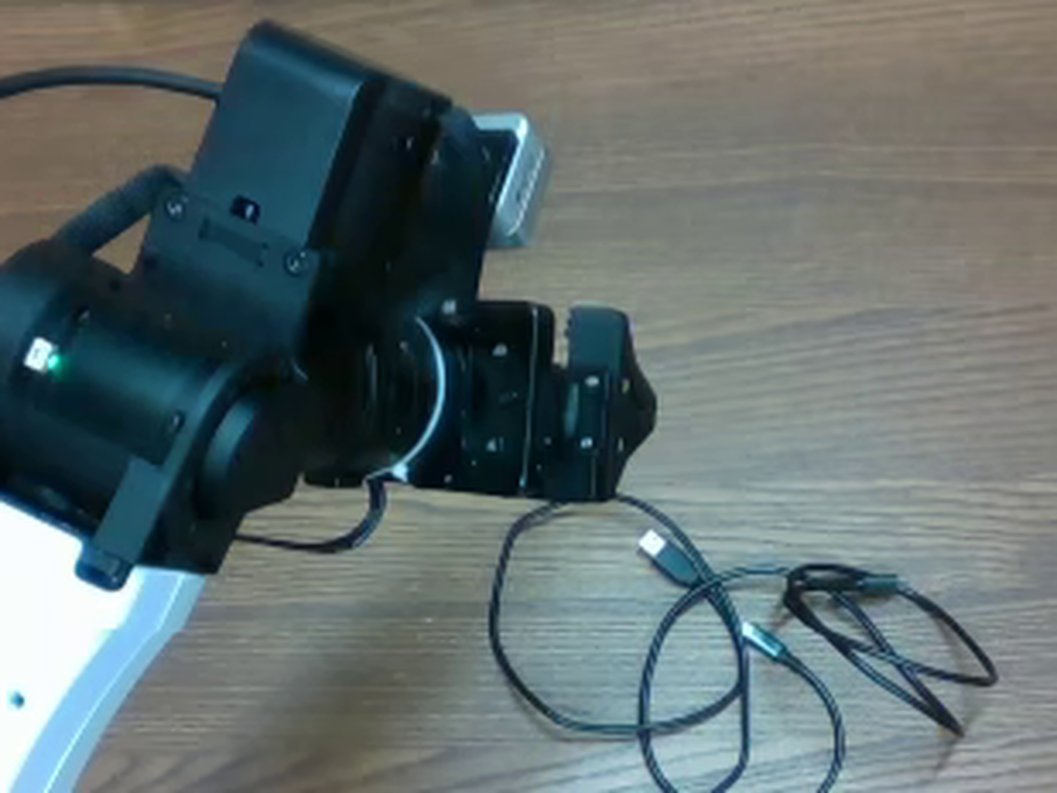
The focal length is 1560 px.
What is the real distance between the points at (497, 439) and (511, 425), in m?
0.007
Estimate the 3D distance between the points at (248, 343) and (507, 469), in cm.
15.4
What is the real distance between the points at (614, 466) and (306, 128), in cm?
17.1
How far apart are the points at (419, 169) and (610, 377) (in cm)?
11.1
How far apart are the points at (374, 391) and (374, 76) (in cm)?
10.1
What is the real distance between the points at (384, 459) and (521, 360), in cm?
5.6
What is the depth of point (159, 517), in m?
0.37
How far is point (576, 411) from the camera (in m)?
0.53
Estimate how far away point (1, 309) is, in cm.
37.7
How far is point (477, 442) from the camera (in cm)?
52.4
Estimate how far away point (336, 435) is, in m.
0.47
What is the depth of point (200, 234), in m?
0.42
